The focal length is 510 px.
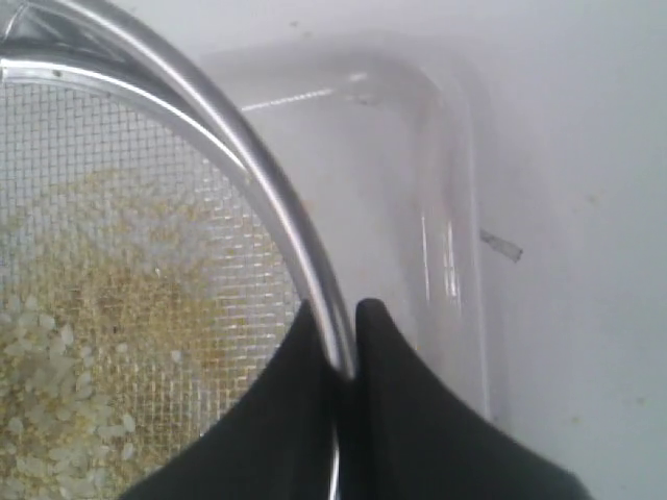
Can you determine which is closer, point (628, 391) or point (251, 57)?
point (628, 391)

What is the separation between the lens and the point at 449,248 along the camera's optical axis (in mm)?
147

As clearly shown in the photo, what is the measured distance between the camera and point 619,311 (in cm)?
13.9

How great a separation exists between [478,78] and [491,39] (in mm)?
12

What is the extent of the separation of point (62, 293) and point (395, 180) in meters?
0.10

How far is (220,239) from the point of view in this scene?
0.14 m

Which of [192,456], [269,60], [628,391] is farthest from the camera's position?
[269,60]

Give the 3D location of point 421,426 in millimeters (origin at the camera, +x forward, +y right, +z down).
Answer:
(76, 13, 29)

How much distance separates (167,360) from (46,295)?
0.04 metres

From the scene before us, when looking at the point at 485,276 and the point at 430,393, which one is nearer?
the point at 430,393

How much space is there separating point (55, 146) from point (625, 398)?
6.77 inches

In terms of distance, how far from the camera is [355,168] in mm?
155

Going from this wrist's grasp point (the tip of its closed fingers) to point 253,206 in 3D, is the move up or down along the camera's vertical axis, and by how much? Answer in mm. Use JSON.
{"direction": "up", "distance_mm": 38}

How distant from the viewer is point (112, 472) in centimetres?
14.0

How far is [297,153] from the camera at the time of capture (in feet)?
0.52

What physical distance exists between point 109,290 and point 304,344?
72mm

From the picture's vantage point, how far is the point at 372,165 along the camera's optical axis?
0.15m

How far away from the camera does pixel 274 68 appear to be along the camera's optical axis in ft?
0.53

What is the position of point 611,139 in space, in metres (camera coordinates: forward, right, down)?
(0.141, 0.076, -0.025)

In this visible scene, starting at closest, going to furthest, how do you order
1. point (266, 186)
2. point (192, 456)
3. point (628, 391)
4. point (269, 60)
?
point (192, 456), point (266, 186), point (628, 391), point (269, 60)

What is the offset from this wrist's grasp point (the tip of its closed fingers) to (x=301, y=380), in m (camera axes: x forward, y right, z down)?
(-0.031, -0.005, -0.006)

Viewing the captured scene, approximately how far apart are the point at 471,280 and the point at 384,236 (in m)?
0.03

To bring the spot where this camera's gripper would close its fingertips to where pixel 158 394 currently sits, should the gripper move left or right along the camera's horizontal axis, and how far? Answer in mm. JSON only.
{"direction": "left", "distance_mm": 47}

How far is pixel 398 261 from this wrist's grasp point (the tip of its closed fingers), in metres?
0.04

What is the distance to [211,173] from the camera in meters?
0.14

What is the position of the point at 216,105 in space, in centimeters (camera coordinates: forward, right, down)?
(10.2, -2.3, -2.4)
